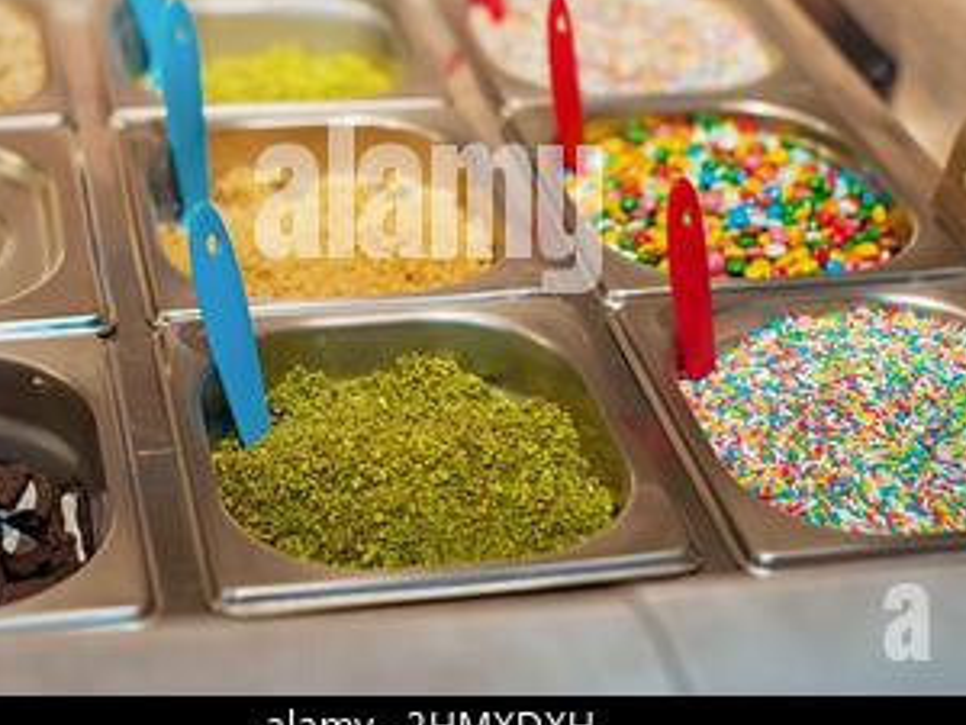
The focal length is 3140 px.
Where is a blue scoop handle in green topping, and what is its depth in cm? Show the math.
Location: (227, 320)
Endpoints: (201, 201), (255, 443)
Span in pixels = sqrt((255 - 201)^2 + (443 - 201)^2) = 248 px
Real span: about 8.4 cm
Depth = focal length * real span / span in pixels = 3140 * 8.4 / 248 = 106.4 cm
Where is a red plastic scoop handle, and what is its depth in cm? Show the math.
Location: (690, 281)
Endpoints: (681, 178), (697, 378)
Span in pixels = sqrt((697 - 681)^2 + (378 - 178)^2) = 201 px
Real span: about 7.0 cm
Depth = focal length * real span / span in pixels = 3140 * 7.0 / 201 = 109.4 cm
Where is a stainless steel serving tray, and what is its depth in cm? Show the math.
Location: (487, 349)
Endpoints: (185, 452), (668, 446)
Span in pixels = sqrt((668 - 185)^2 + (452 - 446)^2) = 483 px
Real span: about 16.6 cm
Depth = focal length * real span / span in pixels = 3140 * 16.6 / 483 = 107.9 cm
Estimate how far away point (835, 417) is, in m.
1.091
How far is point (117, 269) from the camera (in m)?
1.138
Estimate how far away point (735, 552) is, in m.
1.006
